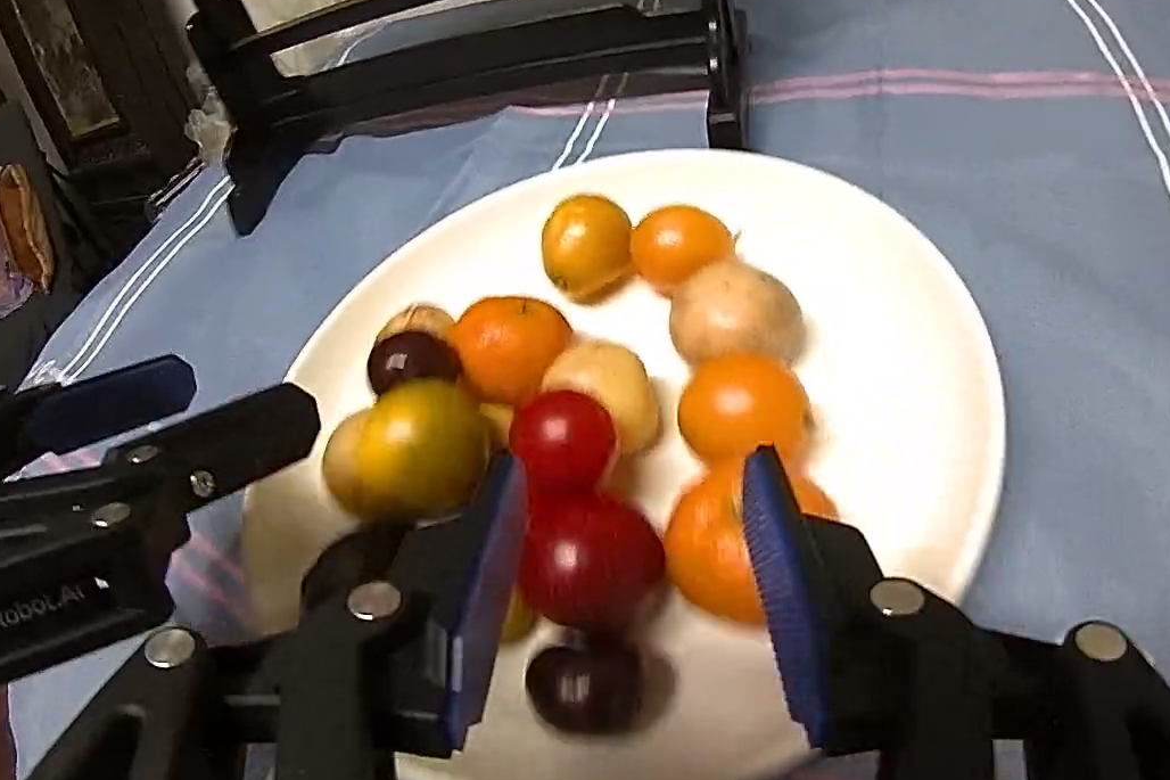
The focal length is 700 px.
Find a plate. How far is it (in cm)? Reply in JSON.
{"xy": [901, 371], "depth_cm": 21.2}
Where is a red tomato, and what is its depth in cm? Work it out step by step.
Position in the image: (560, 433)
Opposite edges: (509, 444), (616, 437)
Apparent span = √((616 − 509)² + (444 − 437)²) = 107 px
Physical span ≈ 3.0 cm
Depth = focal length × physical span ÷ apparent span = 700 × 3.0 ÷ 107 = 19.6 cm
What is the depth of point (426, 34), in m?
0.575
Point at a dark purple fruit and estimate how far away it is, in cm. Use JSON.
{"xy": [402, 355], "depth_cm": 21.8}
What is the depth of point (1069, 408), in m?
0.192
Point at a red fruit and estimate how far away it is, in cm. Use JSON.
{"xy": [591, 561], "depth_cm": 16.2}
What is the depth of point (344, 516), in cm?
23.3
